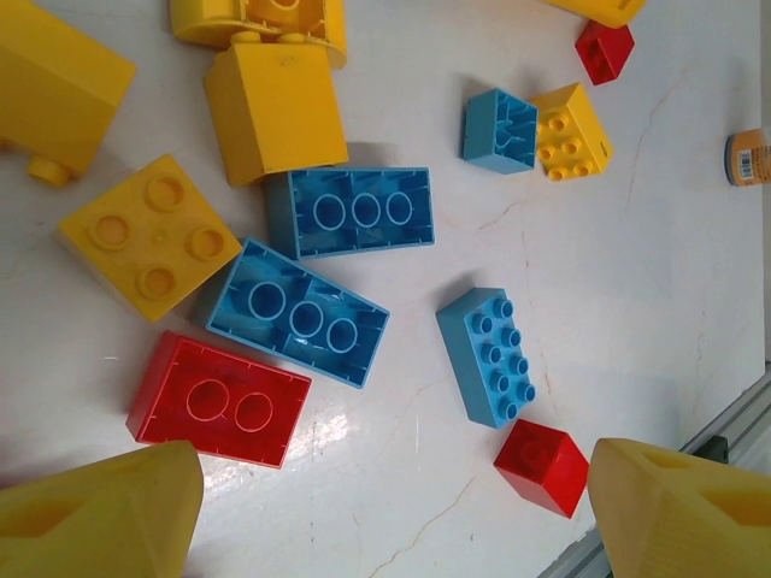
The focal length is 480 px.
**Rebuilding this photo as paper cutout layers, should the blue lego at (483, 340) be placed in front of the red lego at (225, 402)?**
No.

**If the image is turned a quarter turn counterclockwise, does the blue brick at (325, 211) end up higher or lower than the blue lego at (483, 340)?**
Lower.

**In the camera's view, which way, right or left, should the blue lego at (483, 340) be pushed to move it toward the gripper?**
Left.

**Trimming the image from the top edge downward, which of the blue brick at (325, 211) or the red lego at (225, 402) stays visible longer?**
The red lego.

